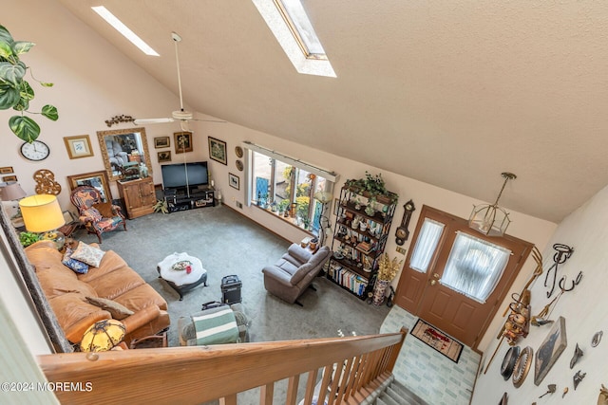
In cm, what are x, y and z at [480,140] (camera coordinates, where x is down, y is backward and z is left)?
(-54, -243, -154)

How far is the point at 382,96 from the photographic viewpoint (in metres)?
2.51

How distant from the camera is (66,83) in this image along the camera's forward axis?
5324 millimetres

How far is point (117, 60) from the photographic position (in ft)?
18.9

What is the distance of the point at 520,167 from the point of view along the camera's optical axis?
8.39ft

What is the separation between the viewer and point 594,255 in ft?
6.36

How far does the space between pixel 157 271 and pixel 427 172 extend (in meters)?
4.90

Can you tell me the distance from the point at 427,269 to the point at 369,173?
5.95ft

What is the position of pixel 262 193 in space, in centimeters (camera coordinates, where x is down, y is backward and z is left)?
(-21, -669, 99)

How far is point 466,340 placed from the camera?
4.31 m

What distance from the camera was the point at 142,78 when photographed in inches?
243

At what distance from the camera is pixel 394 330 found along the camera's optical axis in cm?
439

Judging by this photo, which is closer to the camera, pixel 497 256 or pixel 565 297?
pixel 565 297

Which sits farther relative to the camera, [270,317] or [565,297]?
[270,317]

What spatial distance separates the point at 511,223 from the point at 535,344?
1.83m

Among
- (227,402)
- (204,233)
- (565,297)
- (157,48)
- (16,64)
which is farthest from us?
(204,233)

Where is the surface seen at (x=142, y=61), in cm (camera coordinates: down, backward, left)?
(-271, -534, 309)

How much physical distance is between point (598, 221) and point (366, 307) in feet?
11.0

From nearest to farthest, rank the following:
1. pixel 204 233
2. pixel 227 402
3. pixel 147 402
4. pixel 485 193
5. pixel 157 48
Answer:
pixel 147 402 < pixel 227 402 < pixel 485 193 < pixel 157 48 < pixel 204 233

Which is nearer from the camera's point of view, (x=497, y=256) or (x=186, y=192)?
(x=497, y=256)

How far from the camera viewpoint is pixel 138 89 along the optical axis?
6.19 metres

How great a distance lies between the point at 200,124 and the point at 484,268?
275 inches

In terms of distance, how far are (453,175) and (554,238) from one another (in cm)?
133
